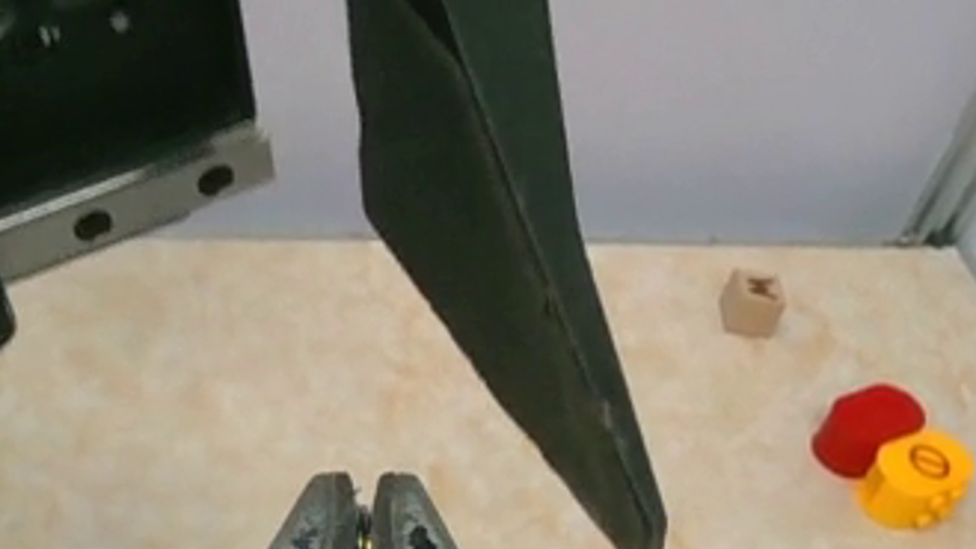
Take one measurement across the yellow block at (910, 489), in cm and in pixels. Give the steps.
Actual size ≈ 6.0 cm
Endpoints: (892, 525), (941, 434)
Size in the image = √((941 − 892)² + (525 − 434)²) = 103 px
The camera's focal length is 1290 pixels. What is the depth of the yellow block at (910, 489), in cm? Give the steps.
Distance from the camera = focal length × actual size / size in the image = 1290 × 6.0 / 103 = 75.1 cm
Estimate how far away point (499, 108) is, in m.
0.150
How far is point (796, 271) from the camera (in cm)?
87.5
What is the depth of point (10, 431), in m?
0.658
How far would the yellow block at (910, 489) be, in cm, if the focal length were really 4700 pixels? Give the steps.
Distance from the camera = focal length × actual size / size in the image = 4700 × 6.0 / 103 = 273.8 cm
